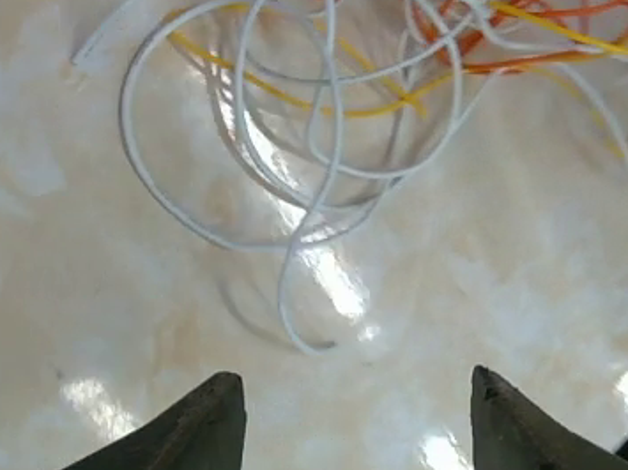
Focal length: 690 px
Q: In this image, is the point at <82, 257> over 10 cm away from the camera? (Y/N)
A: Y
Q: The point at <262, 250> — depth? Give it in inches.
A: ~9.4 in
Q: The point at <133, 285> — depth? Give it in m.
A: ~0.222 m
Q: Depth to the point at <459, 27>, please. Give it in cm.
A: ~22.9 cm
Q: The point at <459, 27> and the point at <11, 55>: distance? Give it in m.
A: ~0.136 m
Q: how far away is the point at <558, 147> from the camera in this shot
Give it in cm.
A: ~29.3 cm
